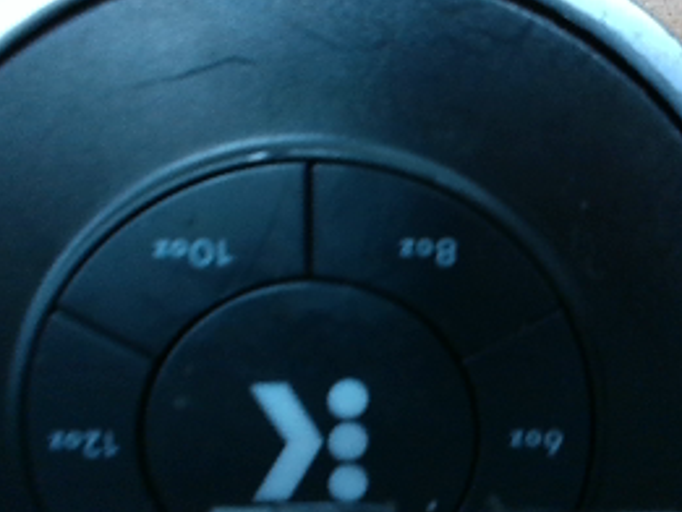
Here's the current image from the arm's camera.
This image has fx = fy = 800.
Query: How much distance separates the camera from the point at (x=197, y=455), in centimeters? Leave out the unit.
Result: 9.5
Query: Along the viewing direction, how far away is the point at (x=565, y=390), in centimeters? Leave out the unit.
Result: 9.3
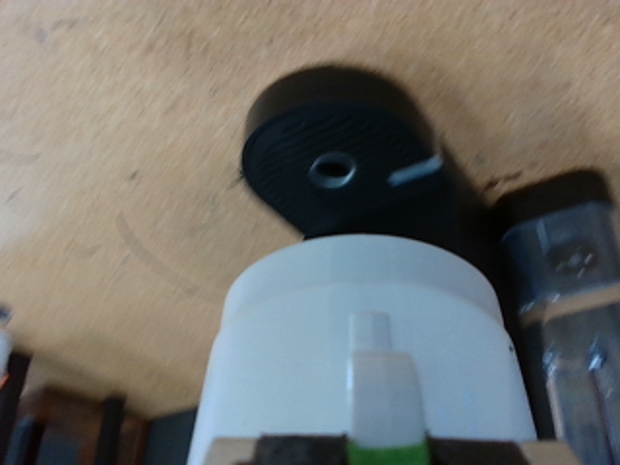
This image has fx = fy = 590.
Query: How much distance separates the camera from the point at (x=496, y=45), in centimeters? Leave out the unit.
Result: 32.9
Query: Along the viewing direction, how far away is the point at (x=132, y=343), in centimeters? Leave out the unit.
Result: 66.4
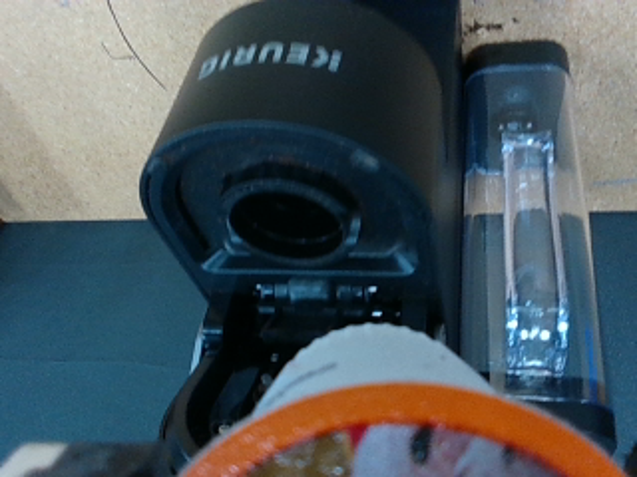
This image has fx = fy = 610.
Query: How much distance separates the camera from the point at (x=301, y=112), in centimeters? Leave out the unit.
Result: 20.6
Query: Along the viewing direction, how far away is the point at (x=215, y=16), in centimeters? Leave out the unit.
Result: 49.8
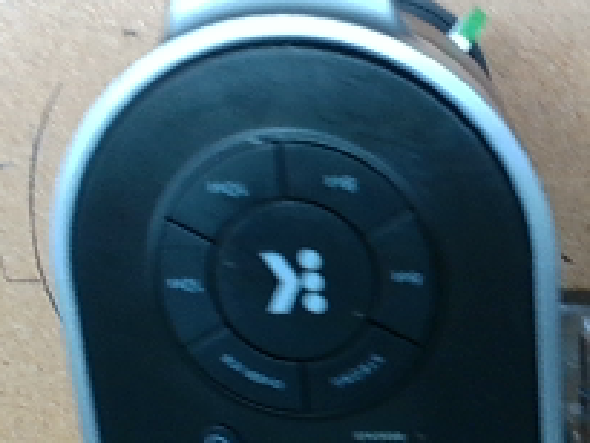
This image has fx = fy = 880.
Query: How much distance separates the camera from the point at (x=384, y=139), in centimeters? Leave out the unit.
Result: 19.3
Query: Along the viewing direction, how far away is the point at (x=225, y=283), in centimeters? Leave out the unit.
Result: 20.8
